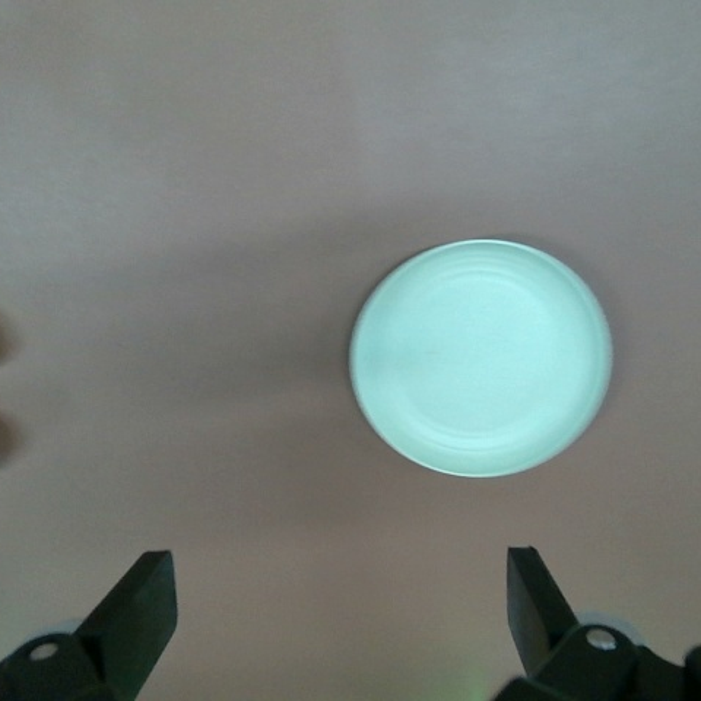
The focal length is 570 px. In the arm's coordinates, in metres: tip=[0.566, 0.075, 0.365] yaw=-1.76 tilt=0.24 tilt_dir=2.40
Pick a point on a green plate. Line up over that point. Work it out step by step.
Green plate: at (481, 351)
Spot straight below the gripper: (414, 293)
Gap right in the image ≈ 0.061 m
Gap up in the image ≈ -0.053 m
Image right, in the arm's axes = (cos(yaw), sin(yaw)) = (cos(-1.76), sin(-1.76)) = (-0.188, -0.982)
Image up, in the arm's axes = (-sin(yaw), cos(yaw)) = (0.982, -0.188)
Move = gap right × image right + gap up × image up = 0.061 × (-0.188, -0.982) + (-0.053) × (0.982, -0.188) = (-0.064, -0.050) m
New position = tip + move = (0.566, 0.075) + (-0.064, -0.050) = (0.502, 0.025) m
Distance to move = √((-0.064)² + (-0.050)²) = 0.081 m
Lined up to begin with (within 0.02 m)? 0.081 ≥ 0.02, so no
